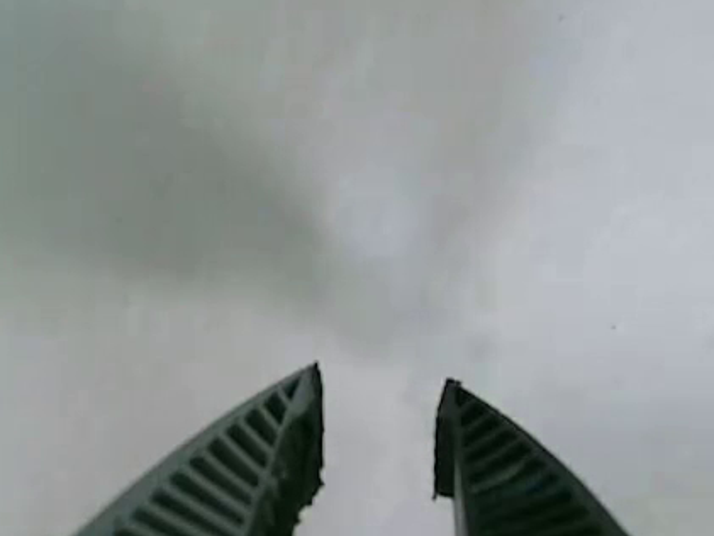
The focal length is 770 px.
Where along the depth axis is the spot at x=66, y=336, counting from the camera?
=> 5.5 inches
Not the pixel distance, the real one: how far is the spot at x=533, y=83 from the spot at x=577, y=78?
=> 0.3 inches
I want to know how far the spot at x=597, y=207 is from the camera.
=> 5.2 inches
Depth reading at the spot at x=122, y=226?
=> 5.2 inches
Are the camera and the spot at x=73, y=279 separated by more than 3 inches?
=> yes
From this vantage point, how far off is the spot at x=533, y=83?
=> 4.9 inches
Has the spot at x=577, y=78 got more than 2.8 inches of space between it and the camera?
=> yes
